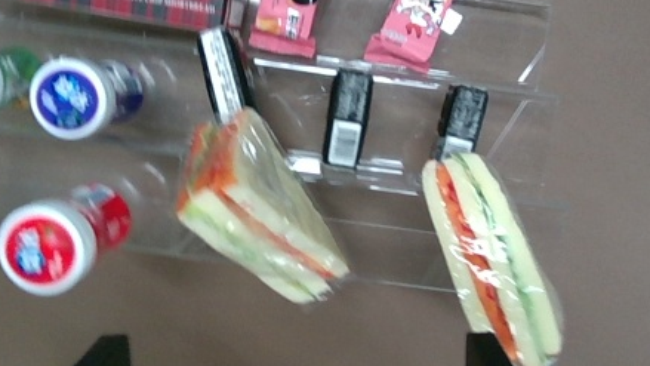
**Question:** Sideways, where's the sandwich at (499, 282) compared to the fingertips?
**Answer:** 106 mm to the right

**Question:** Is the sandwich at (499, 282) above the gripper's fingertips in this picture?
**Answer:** Yes

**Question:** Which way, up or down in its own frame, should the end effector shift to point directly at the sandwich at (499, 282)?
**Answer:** Down

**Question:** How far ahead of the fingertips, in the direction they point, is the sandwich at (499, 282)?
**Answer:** About 187 mm

